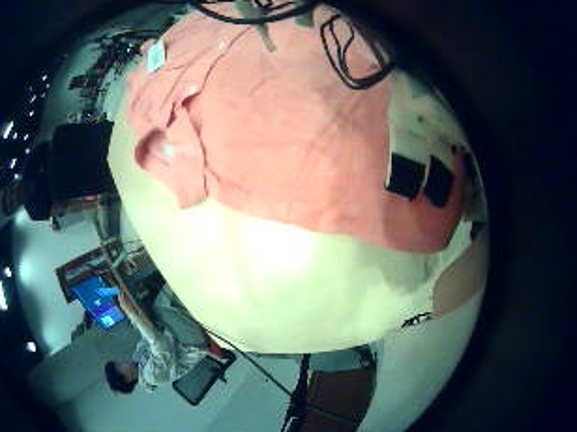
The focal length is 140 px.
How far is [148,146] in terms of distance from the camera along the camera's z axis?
141mm

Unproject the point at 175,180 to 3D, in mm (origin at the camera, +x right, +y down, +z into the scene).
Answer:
(-141, -54, 142)

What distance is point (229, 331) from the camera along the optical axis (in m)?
0.217

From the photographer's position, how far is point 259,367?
0.606ft

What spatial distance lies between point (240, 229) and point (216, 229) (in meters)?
0.037

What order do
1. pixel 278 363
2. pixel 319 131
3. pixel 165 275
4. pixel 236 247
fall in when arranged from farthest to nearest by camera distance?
pixel 278 363
pixel 165 275
pixel 236 247
pixel 319 131

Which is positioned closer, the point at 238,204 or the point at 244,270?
the point at 238,204

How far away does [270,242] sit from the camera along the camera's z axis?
0.501ft

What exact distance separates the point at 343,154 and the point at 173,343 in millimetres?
1236

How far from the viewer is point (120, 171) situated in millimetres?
192

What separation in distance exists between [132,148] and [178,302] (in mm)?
1004

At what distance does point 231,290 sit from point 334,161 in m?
0.213

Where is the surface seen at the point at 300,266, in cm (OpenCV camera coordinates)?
(1.5, 5.4, 15.1)

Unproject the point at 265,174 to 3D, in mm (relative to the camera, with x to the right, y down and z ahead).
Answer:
(-20, -39, 133)

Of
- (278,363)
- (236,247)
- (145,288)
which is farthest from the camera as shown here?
(278,363)

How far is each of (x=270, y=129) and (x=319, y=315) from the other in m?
0.214

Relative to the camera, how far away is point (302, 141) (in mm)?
120

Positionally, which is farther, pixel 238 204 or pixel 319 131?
pixel 238 204

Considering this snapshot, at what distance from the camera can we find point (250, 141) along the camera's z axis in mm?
126

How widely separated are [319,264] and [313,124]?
0.432 feet

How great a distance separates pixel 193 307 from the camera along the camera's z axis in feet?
0.756

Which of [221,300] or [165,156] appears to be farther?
[221,300]

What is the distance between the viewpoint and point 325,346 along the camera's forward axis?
0.556 ft
